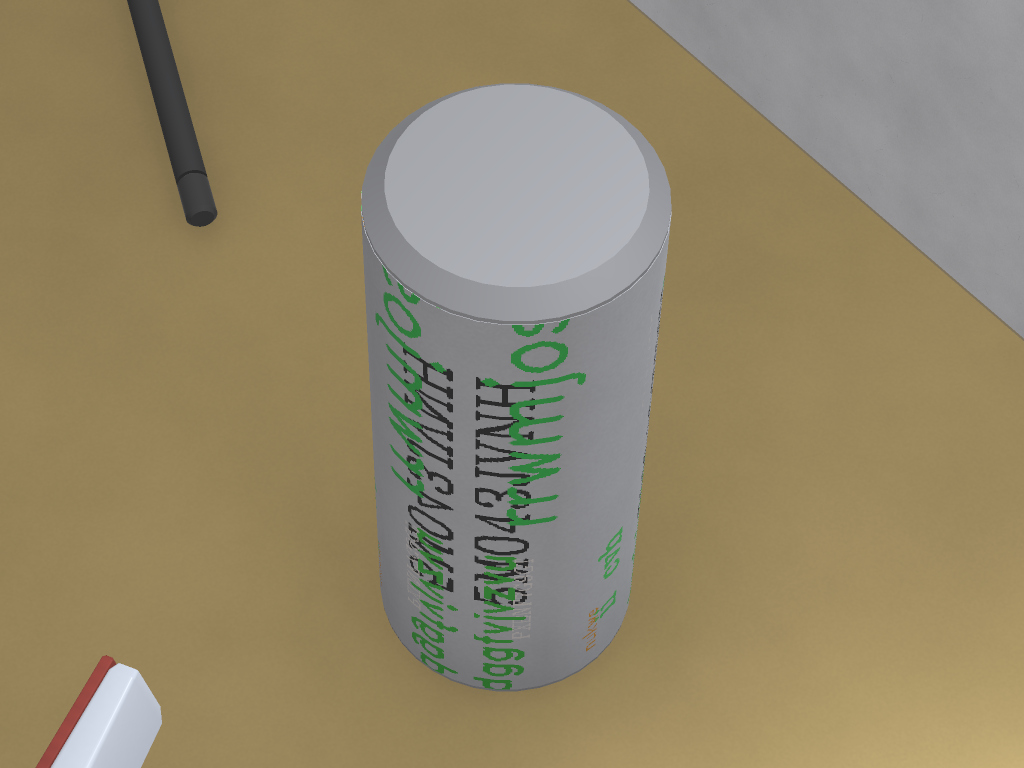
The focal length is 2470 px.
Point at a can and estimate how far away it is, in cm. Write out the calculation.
Location: (511, 375)
Edges: (370, 387), (652, 387)
Apparent span = 652 - 370 = 282 px
Real span: about 5.1 cm
Distance from the camera = focal length * real span / apparent span = 2470 * 5.1 / 282 = 44.7 cm
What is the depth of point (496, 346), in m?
0.41
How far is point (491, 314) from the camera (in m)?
0.41
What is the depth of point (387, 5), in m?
0.63
